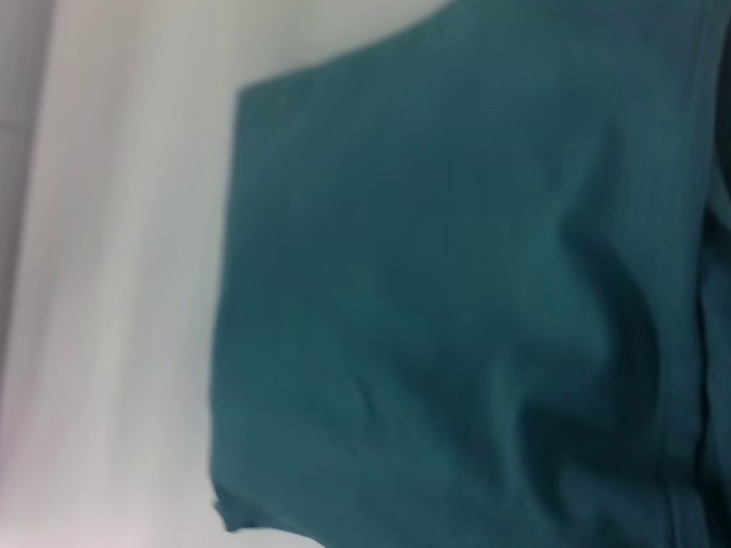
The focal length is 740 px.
nearer the camera, point column 367, row 178 or the shirt near column 474, row 293 ... the shirt near column 474, row 293
straight-line distance point column 355, row 294 to the shirt near column 474, row 293 ... 0.060 metres
point column 6, row 409 compared to point column 355, row 294, nearer ... point column 355, row 294
